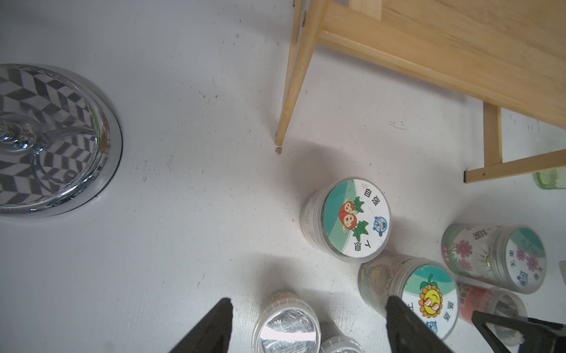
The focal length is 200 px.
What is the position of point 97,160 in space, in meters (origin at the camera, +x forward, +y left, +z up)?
(0.208, 0.214, 0.029)

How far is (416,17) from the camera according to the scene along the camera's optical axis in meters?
0.133

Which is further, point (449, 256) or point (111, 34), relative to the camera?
point (449, 256)

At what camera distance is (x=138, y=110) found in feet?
0.783

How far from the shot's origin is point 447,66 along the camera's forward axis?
0.130 meters

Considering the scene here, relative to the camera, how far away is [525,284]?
252mm

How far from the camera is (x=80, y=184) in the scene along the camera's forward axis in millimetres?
201

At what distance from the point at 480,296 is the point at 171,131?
467 millimetres

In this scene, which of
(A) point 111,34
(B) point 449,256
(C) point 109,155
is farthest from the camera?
(B) point 449,256

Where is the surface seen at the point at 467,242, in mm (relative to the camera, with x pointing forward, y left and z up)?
(292, -244, -71)

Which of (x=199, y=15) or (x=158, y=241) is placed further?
(x=199, y=15)

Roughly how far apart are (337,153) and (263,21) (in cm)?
21.3

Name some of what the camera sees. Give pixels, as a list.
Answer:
- small foil-lidded clear tub (286,328)

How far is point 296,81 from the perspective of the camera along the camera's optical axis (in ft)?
0.470

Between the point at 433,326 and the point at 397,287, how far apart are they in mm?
54

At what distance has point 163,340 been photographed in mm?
222

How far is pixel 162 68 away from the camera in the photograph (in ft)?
0.820

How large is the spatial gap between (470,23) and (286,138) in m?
0.203
